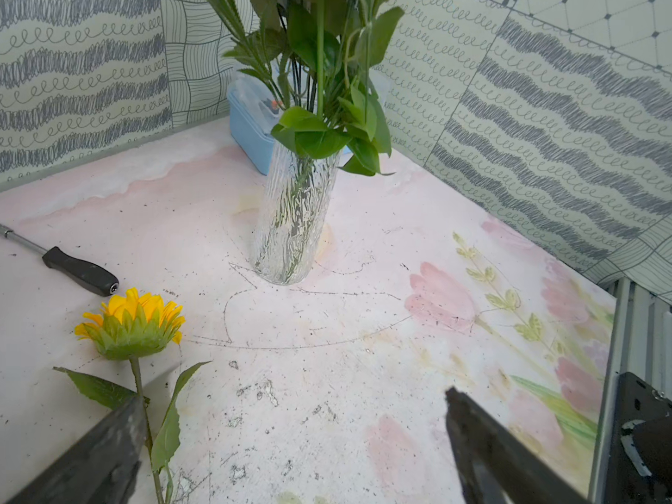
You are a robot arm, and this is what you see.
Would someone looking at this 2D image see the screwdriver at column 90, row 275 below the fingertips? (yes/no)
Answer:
No
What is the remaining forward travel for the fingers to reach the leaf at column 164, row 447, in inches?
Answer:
Around 3.7 inches
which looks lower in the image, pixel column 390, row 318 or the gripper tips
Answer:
The gripper tips
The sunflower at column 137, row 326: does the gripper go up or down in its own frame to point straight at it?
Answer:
Down
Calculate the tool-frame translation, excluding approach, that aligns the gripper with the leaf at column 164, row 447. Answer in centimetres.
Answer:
Left by 10.9 centimetres; down by 17.5 centimetres
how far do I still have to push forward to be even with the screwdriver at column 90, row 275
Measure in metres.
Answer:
Around 0.221 metres
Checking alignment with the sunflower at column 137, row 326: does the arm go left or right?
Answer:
Left
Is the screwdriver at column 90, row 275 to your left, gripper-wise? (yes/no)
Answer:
Yes
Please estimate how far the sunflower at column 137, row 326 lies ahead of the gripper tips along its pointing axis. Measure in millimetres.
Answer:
Around 154 millimetres
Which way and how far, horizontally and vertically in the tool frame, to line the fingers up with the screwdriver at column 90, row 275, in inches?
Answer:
Left by 8.7 inches; down by 3.9 inches
